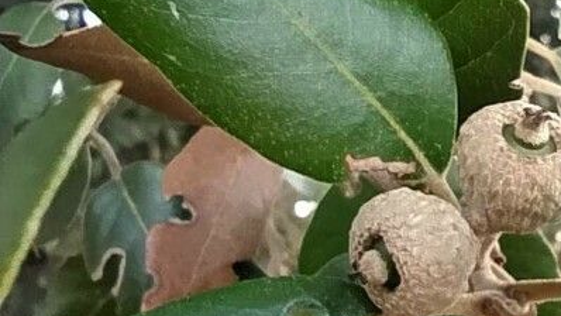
Q: What depth does the camera see the acorn at (412, 254) at in centimetres? Answer in a sentence.
A: From where the picture was taken, the acorn at (412, 254) is about 16.6cm away.
Q: Planning a pinch grasp on the acorn at (412, 254): how wide is it in centimetres? Answer in a sentence.
A: The real-world width of the acorn at (412, 254) is close to 1.2cm.
Q: How far would I have to move to get from the acorn at (412, 254) to the dry brown leaf at (214, 219) in a straight line in centimetres? Answer in a sentence.
A: The direct distance between the acorn at (412, 254) and the dry brown leaf at (214, 219) works out to 6.1cm.
Q: The dry brown leaf at (214, 219) is how far from the camera in centimetres? Answer in a sentence.
A: The dry brown leaf at (214, 219) sits 22.2cm from the camera.
